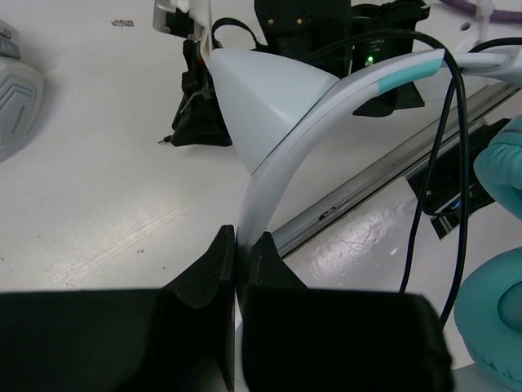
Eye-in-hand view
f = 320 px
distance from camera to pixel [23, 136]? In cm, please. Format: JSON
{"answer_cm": 42.1}

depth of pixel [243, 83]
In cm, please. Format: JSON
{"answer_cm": 11.7}

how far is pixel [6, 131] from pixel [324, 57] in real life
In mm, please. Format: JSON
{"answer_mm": 384}

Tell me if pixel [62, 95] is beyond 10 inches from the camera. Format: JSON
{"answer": true}

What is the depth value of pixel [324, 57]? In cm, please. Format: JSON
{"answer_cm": 27.4}

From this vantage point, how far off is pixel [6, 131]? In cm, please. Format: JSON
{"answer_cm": 38.6}

